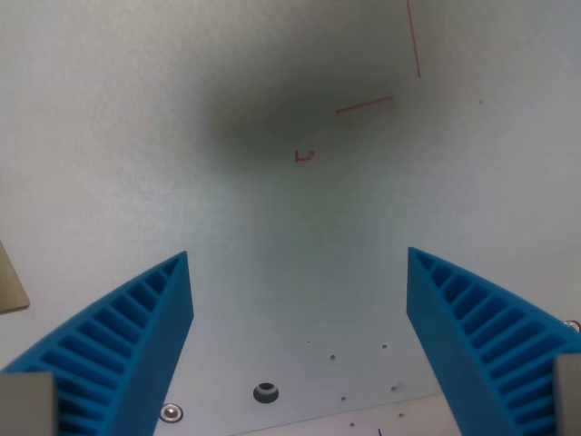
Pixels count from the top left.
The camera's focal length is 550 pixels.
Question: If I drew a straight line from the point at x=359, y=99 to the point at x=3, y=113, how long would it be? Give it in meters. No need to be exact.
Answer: 0.22 m

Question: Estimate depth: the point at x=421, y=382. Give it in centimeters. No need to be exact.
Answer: 46 cm

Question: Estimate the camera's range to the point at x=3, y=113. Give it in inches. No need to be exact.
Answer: 14 in

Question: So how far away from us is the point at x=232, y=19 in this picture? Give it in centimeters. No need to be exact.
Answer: 33 cm

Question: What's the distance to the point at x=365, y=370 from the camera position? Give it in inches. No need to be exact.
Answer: 18 in

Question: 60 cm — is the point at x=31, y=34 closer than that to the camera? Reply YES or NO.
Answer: YES

